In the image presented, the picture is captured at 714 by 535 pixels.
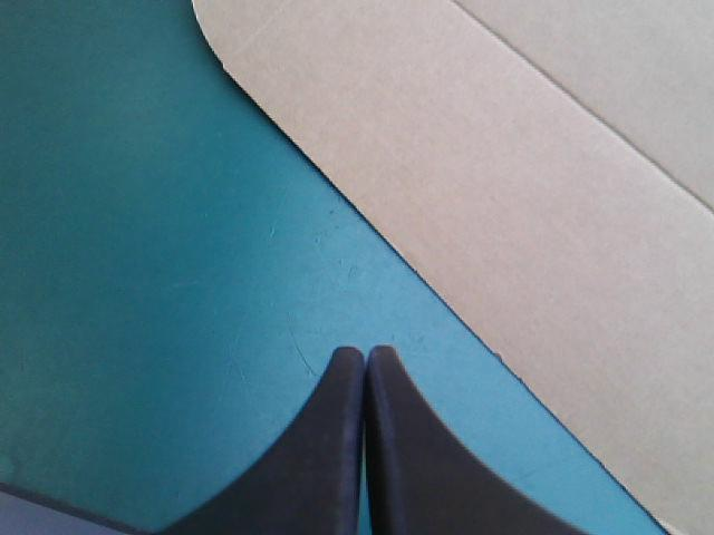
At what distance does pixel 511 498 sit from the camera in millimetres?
67

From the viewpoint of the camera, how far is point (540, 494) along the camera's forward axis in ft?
0.663

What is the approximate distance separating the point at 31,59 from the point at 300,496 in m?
0.291

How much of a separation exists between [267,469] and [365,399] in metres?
0.030

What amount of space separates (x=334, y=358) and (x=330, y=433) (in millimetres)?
29

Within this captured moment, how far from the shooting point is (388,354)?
113mm

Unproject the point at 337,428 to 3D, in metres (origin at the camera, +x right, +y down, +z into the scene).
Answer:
(-0.003, 0.029, 0.085)

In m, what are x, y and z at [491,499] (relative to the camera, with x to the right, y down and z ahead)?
(0.016, 0.031, 0.066)

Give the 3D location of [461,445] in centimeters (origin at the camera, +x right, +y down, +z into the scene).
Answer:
(1.5, 3.0, 8.1)

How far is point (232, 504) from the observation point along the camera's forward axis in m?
0.065

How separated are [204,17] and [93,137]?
8.3 centimetres

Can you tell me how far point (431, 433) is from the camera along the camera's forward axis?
0.084 metres

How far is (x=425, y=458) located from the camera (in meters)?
0.077

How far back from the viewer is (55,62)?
279 mm

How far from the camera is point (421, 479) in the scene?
7.1cm

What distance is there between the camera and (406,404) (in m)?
0.092

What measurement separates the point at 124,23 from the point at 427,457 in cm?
28.5
